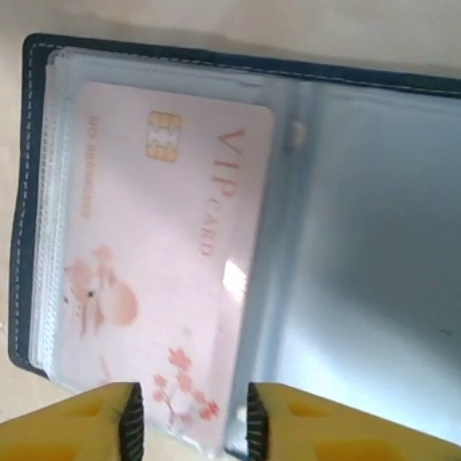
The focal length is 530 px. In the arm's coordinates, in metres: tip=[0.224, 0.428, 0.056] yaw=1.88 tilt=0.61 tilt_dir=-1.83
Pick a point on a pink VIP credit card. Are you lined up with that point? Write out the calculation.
Pink VIP credit card: at (152, 257)
Going straight down, the gripper lands at: (285, 329)
Gap right in the picture ≈ -0.035 m
Gap up in the picture ≈ 0.016 m
Picture right, in the arm's axes = (cos(yaw), sin(yaw)) = (cos(1.88), sin(1.88)) = (-0.304, 0.953)
Picture up, in the arm's axes = (-sin(yaw), cos(yaw)) = (-0.953, -0.304)
Move = gap right · picture right + gap up · picture up = -0.035 · (-0.304, 0.953) + 0.016 · (-0.953, -0.304) = (-0.005, -0.038) m
Goal = tip + move = (0.224, 0.428) + (-0.005, -0.038) = (0.219, 0.390) m
Length of the move = √((-0.005)² + (-0.038)²) = 0.038 m
Lined up (within 0.02 m)? 0.038 ≥ 0.02, so no
